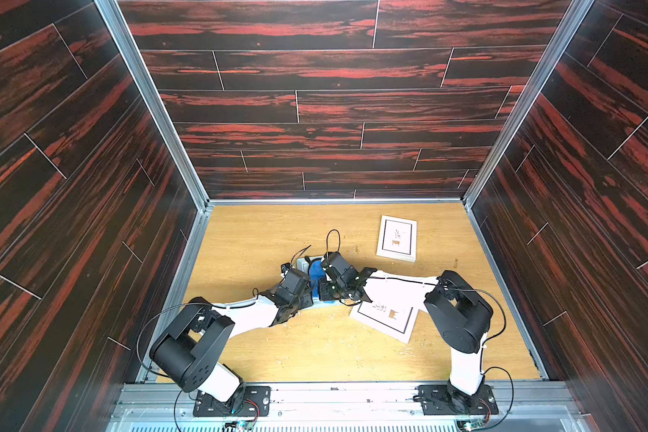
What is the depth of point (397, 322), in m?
0.873
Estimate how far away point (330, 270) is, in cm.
74.1
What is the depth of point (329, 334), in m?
0.875
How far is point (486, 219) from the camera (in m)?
1.149
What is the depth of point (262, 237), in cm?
111.6
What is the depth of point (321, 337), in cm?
86.6
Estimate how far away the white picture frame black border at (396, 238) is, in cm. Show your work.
Edges: (377, 236), (416, 240)
Physical size ~ 14.7 cm
Size in pixels = sqrt((416 - 377)**2 + (240 - 236)**2) = 39 px
Focal length ~ 280 px
Distance from the camera = focal length * physical size / size in pixels = 280 * 14.7 / 39 = 105.5 cm
